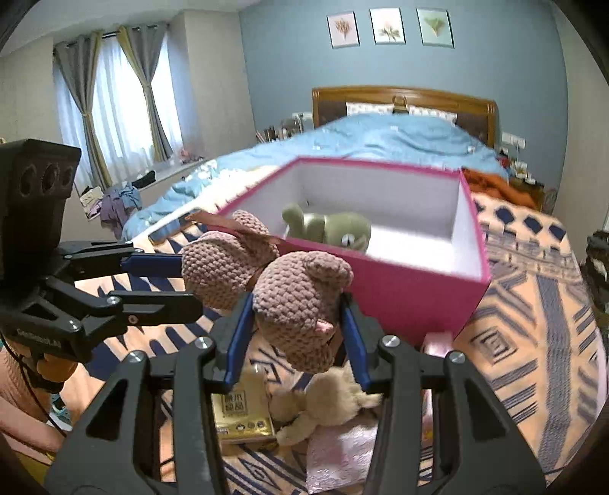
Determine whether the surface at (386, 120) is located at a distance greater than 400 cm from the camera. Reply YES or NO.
NO.

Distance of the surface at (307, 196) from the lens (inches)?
18.0 in.

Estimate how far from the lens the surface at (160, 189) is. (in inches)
77.3 in.

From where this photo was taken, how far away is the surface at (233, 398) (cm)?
16.3 cm.

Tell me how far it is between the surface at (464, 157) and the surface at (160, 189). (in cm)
248.1 cm.

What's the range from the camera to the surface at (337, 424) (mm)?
141 mm.

